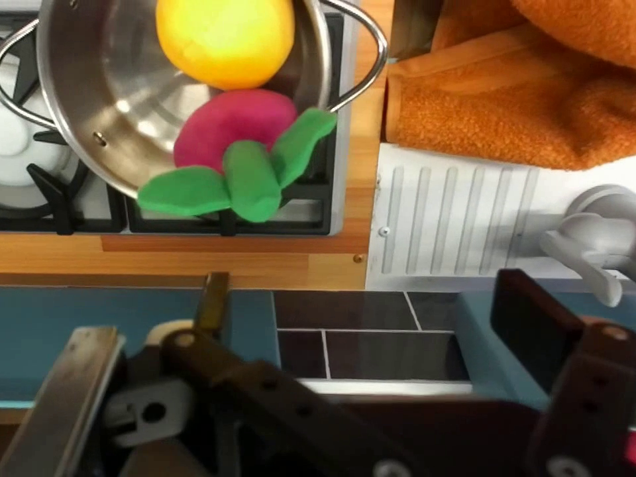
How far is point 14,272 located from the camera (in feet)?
1.141

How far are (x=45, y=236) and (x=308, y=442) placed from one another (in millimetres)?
319

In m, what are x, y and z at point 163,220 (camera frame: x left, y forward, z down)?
(0.106, 0.328, -0.012)

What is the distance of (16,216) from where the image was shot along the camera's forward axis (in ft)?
1.015

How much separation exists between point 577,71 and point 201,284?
11.27 inches

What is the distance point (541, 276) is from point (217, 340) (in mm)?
301

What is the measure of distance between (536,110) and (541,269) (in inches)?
4.29

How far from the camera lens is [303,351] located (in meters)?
0.304

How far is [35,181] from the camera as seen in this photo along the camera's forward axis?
0.962 ft

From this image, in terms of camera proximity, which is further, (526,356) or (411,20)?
(411,20)

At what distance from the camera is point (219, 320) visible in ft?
0.395

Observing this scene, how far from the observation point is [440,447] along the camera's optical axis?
0.076m

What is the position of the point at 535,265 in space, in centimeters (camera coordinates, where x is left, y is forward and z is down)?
(-15.1, 35.0, 1.9)

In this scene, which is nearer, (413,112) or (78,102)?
(78,102)

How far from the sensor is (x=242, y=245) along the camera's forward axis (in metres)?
0.341

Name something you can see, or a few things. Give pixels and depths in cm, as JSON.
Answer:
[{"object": "purple plushy", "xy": [234, 132], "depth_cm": 21.4}, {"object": "yellow toy", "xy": [226, 40], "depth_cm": 20.2}]

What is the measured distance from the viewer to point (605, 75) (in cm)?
28.8

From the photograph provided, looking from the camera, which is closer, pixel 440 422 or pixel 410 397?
pixel 440 422
